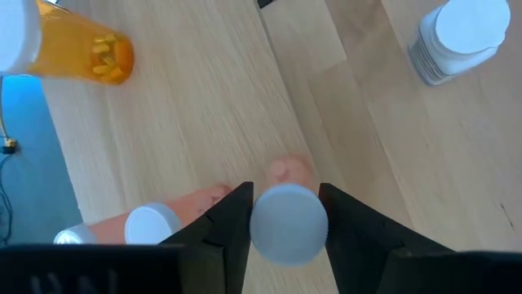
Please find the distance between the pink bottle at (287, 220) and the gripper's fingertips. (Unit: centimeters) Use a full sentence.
The separation between the fingertips and the pink bottle at (287, 220) measures 2 centimetres.

